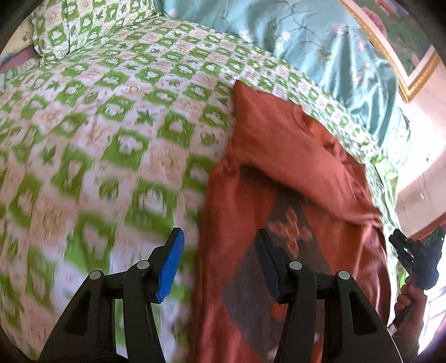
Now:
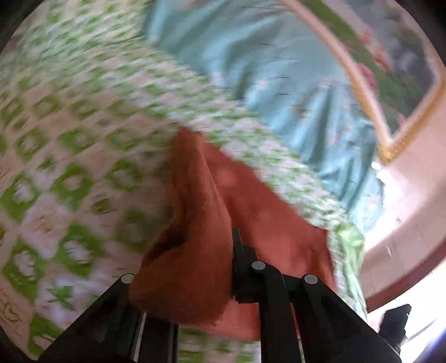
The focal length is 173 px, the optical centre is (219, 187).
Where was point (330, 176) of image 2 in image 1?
[358, 110]
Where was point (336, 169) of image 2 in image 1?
[361, 104]
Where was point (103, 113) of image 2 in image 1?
[169, 76]
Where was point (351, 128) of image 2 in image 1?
[369, 66]
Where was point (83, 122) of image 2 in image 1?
[157, 84]
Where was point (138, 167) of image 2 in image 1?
[222, 110]
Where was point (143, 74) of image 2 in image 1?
[182, 41]
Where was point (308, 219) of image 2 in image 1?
[348, 149]
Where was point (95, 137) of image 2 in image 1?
[175, 94]
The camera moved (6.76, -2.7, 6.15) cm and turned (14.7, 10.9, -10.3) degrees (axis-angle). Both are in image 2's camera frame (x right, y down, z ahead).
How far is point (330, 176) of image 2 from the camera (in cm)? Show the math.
Match in image 1: (358, 110)
Lens distortion: too large to triangulate
Depth by eye ≈ 52.0 cm
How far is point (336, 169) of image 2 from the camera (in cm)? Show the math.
Match in image 1: (361, 104)
Lens distortion: too large to triangulate
Depth by eye ≈ 50.1 cm
